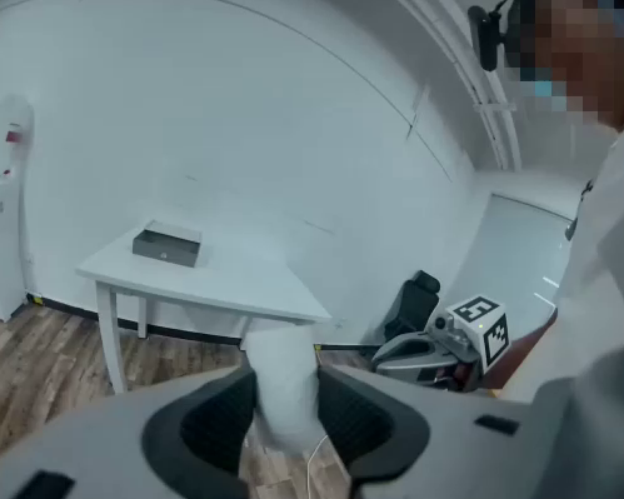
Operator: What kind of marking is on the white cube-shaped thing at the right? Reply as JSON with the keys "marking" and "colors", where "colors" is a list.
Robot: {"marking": "square fiducial marker patterns", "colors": ["black", "white"]}
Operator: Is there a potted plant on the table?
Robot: No, there's no potted plant.
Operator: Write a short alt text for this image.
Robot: Wrist-camera view of a gripper in a white-walled room
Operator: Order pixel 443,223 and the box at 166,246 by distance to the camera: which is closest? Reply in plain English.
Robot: The box at 166,246 is closest.
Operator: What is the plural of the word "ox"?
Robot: Oxen
